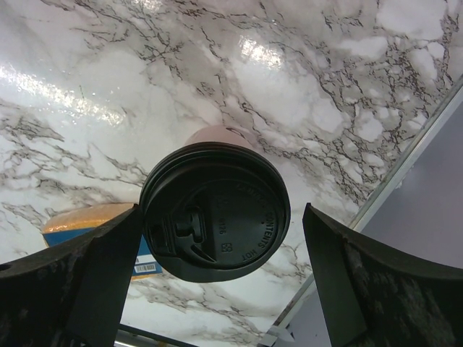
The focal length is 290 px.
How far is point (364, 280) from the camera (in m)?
0.080
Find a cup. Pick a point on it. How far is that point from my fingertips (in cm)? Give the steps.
Where the fingertips would meet: pixel (221, 212), depth ≈ 14.9 cm
Cup: pixel (214, 200), depth ≈ 13.9 cm
Ahead = object depth - fingertip depth = 13.9 - 14.9 = -1.0 cm
Right of the fingertips ≈ -0.3 cm
Down from the fingertips ≈ -0.7 cm
Total distance = √(ahead² + right² + down²) = √((-1.0)² + (-0.3)² + (-0.7)²) = 1.3 cm
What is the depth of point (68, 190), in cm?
27.8
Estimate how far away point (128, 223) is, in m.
0.128
